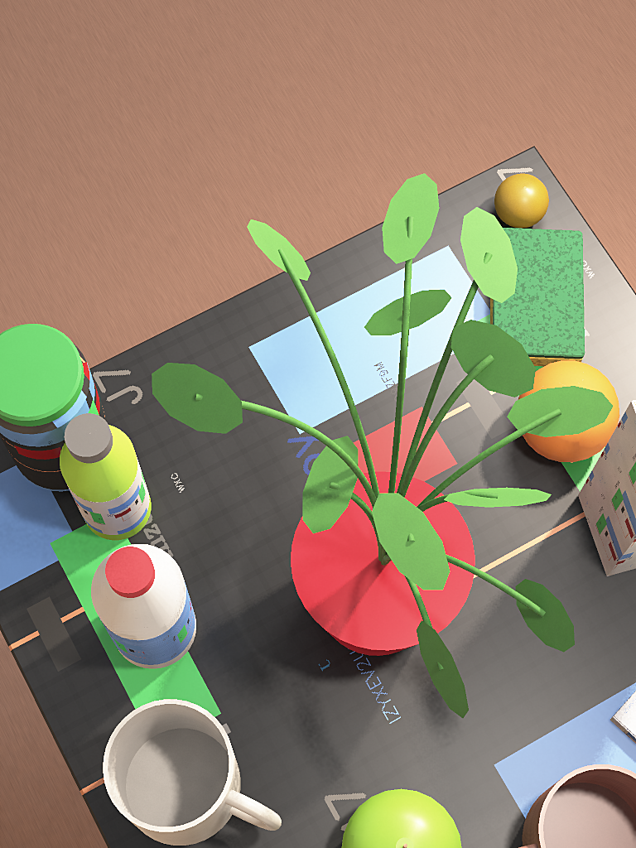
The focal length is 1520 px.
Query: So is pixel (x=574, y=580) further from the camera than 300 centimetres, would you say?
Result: No.
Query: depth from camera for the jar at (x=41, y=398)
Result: 100.3 centimetres.
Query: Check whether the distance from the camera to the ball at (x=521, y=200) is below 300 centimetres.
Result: Yes.
